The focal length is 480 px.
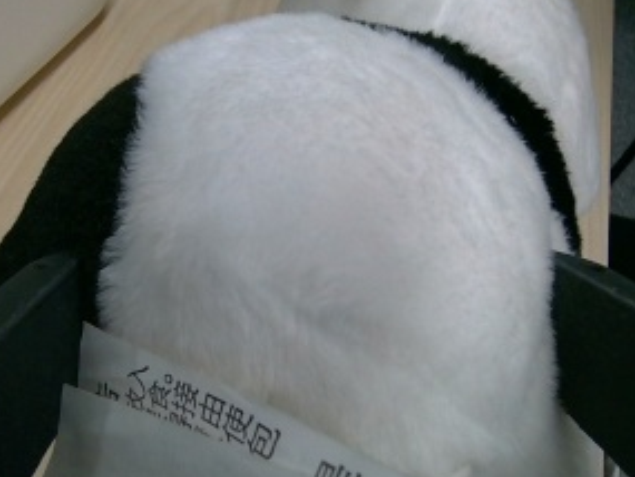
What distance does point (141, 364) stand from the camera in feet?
0.254

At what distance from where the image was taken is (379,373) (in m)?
0.078

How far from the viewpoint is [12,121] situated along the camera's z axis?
9.63 inches

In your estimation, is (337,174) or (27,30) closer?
(337,174)

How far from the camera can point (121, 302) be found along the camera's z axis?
0.082m

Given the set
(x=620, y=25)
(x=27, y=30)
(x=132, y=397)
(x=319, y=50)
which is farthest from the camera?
(x=620, y=25)

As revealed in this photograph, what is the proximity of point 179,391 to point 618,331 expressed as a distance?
71 mm

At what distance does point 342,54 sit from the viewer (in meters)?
0.112

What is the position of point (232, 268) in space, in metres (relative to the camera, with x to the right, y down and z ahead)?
(-0.014, 0.005, 0.080)

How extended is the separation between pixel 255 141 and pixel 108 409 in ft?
0.178

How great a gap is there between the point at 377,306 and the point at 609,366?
0.129ft

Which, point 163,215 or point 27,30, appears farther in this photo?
point 27,30

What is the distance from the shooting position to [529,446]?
0.282 feet

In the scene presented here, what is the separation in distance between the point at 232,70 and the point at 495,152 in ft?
0.199

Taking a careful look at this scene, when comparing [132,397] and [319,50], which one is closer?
[132,397]

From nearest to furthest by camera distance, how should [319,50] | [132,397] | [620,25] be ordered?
[132,397]
[319,50]
[620,25]

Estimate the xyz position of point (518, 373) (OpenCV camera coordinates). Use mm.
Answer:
(34, 23, 86)

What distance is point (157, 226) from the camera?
0.271 ft

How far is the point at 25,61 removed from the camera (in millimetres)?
238

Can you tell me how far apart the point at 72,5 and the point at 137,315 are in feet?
0.803

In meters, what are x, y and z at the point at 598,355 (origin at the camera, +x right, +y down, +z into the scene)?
(0.047, 0.020, 0.086)

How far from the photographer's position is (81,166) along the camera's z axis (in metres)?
0.088

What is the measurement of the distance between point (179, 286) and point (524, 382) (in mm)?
61
